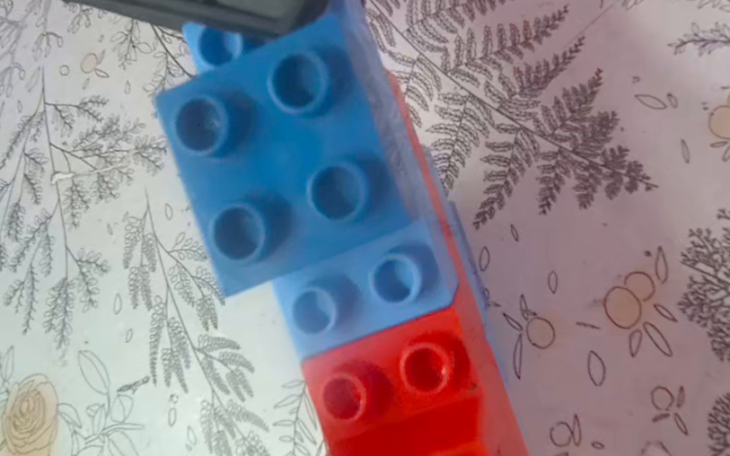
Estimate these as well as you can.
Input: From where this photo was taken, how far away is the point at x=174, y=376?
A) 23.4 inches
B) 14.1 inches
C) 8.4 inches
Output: C
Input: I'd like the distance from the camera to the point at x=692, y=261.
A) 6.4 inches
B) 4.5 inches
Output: A
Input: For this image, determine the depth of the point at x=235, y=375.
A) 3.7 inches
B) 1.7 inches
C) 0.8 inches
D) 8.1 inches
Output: D
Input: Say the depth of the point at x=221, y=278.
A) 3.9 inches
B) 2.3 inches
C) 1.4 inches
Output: A
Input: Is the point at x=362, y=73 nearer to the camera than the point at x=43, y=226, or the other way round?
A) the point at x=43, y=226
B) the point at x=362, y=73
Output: B
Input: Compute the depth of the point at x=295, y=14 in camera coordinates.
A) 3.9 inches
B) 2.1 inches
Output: A
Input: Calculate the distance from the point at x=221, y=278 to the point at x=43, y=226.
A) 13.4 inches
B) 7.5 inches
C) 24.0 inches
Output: B
